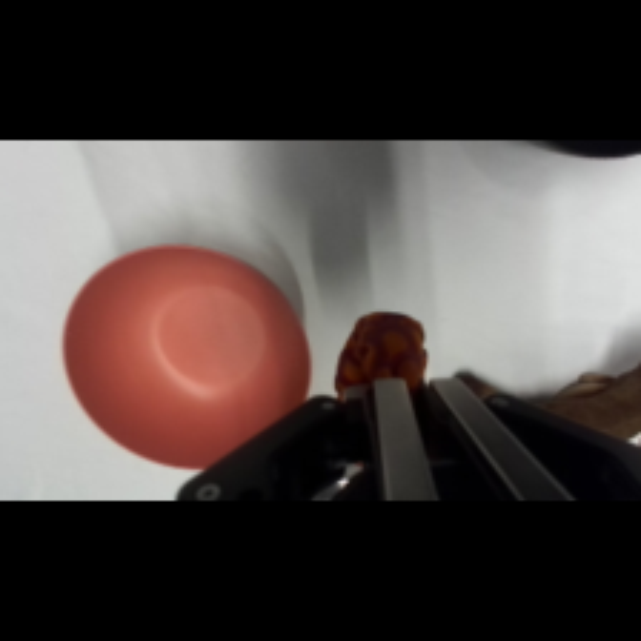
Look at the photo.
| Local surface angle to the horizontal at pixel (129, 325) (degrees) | 57 |
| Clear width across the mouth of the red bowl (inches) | 6.2 |
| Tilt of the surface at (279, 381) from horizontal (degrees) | 58 |
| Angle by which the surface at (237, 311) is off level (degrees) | 2 |
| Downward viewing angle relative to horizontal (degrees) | 73 |
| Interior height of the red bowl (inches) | 2.2 |
